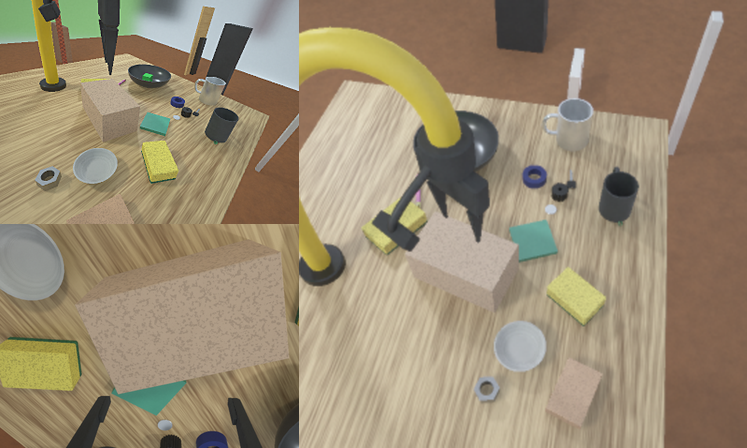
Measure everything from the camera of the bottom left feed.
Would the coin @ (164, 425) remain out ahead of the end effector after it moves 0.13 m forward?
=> yes
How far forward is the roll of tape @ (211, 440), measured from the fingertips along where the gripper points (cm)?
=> 16.0 cm in the pointing direction.
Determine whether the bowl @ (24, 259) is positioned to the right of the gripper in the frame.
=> no
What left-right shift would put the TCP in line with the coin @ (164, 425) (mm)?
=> I'd say 21 mm to the left.
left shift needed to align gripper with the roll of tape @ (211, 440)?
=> no
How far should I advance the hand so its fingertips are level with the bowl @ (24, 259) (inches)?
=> 6.6 in in the pointing direction.
